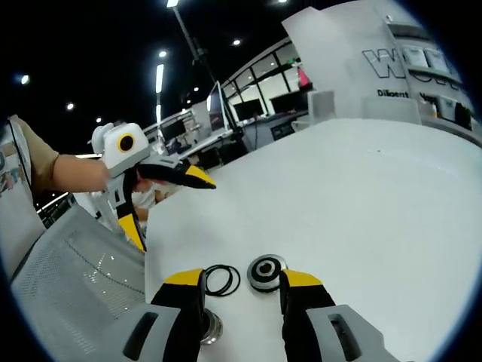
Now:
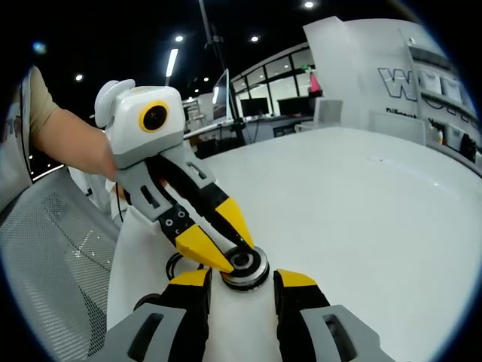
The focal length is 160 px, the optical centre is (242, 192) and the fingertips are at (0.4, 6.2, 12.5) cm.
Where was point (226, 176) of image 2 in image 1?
[232, 187]
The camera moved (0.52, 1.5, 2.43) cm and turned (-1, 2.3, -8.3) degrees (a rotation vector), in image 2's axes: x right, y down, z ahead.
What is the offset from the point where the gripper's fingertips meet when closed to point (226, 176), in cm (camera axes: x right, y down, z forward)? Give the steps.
Match in image 1: (232, 187)
Lens distortion: small
With the camera's turn undone = (232, 187) rotated by (1, -2.3, 8.3) degrees = (227, 182)
Parallax in y = 182 - 176 = 6 px, too small to triangulate
Depth by eye ≈ 35.6 cm
Right of the camera = (x - centre x) * depth / focal length = (226 - 242) * 35.6 / 160 = -3.6 cm
Down from the camera = (y - centre y) * depth / focal length = (176 - 192) * 35.6 / 160 = -3.6 cm
Offset = (right, down, depth) - fingertips = (-3.6, -3.6, 35.6) - (0.4, 6.2, 12.5) = (-4.0, -9.8, 23.1) cm
Between the fingers? no
